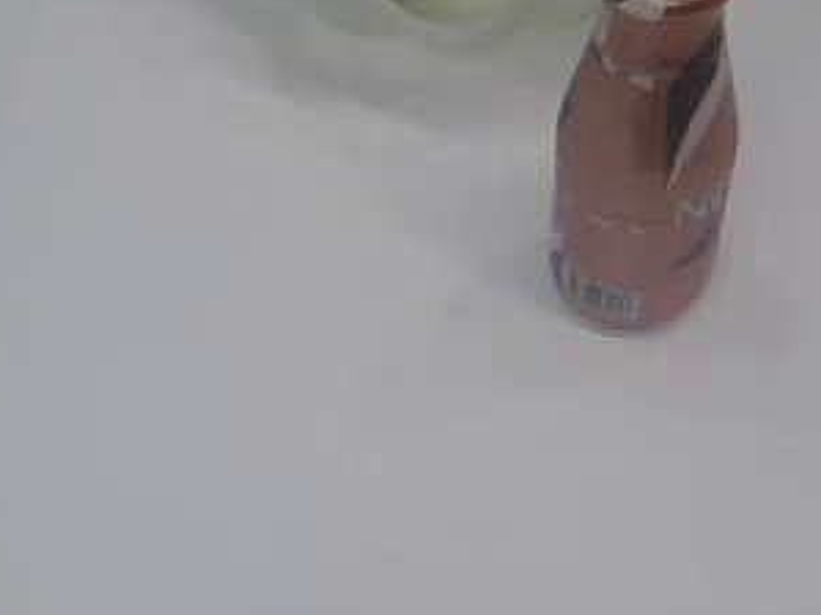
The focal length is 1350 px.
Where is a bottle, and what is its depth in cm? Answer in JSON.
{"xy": [649, 113], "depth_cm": 37.6}
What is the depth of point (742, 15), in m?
0.541
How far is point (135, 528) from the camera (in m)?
0.405
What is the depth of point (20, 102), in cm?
49.6
